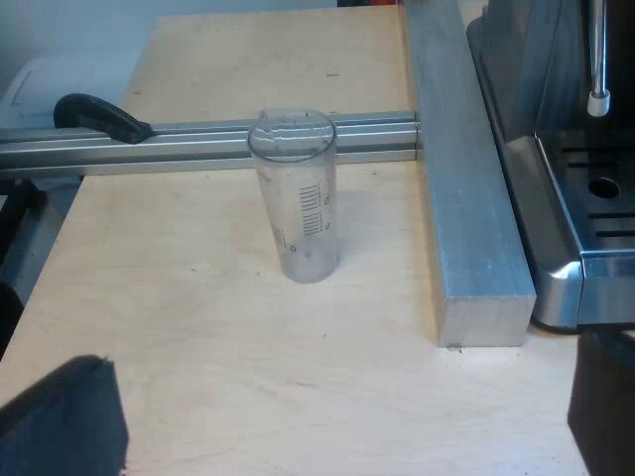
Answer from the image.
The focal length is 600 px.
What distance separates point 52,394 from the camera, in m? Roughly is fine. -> Roughly 0.10 m from the viewpoint.
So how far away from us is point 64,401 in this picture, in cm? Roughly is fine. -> Depth: 10 cm.
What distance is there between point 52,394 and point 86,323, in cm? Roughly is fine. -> It comes to 33 cm.
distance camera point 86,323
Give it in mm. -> 405 mm, roughly.
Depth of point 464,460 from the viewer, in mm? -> Looks like 326 mm.
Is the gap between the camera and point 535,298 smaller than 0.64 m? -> yes
